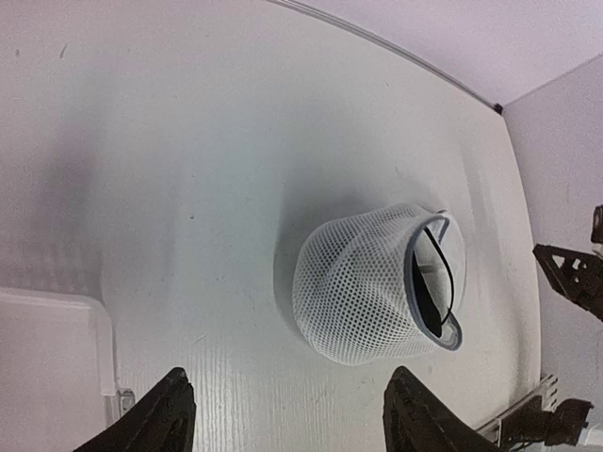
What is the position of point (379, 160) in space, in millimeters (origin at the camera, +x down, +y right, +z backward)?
(-85, 120, -438)

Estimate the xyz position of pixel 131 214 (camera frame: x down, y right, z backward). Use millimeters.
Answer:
(-6, -153, -277)

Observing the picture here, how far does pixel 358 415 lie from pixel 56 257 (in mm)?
362

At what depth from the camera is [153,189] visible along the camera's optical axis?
0.956 feet

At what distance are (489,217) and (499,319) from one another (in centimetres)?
19.8

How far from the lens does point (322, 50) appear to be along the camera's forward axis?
451 mm

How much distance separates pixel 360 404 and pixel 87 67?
0.50 m

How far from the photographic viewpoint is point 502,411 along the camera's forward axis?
0.46m

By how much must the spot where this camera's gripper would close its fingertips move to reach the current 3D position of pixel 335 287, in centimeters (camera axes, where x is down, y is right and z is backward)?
(0.2, 3.5, -16.5)

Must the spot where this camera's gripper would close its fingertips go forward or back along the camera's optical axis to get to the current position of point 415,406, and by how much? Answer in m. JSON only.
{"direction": "back", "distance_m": 0.024}

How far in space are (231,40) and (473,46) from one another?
536 millimetres

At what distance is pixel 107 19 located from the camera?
306mm

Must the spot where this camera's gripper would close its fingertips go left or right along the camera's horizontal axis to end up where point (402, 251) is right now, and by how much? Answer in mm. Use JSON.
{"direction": "right", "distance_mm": 78}

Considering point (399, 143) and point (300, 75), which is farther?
point (399, 143)

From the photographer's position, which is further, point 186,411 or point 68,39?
point 68,39

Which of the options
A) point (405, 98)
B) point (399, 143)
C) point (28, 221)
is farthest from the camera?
point (405, 98)

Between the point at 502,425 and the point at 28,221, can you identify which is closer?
the point at 28,221

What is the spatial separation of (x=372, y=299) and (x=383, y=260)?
0.106 ft

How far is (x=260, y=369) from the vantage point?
294 mm

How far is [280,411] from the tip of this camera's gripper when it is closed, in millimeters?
243

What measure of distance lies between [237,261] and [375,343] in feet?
0.50

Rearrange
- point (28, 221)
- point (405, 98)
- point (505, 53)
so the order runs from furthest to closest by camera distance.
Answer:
point (505, 53), point (405, 98), point (28, 221)

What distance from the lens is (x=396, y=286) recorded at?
8.50 inches

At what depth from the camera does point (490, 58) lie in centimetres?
59.0

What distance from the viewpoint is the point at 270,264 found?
328 millimetres

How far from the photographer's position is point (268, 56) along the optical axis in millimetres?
399

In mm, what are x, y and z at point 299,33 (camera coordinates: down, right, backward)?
(-289, 8, -440)
